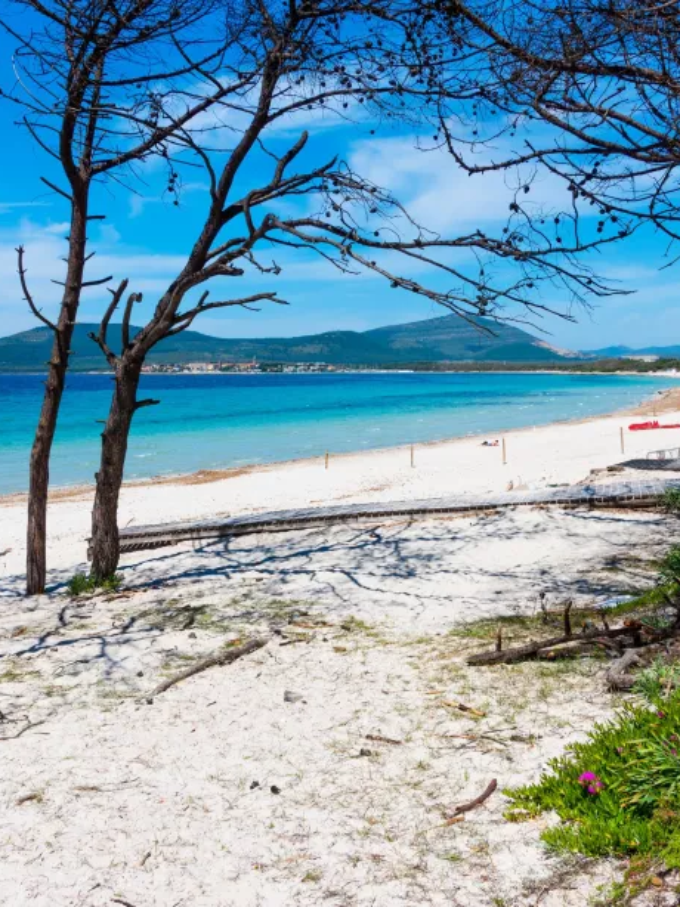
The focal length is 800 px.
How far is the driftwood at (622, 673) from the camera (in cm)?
450.0
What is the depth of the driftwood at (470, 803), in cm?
335.2
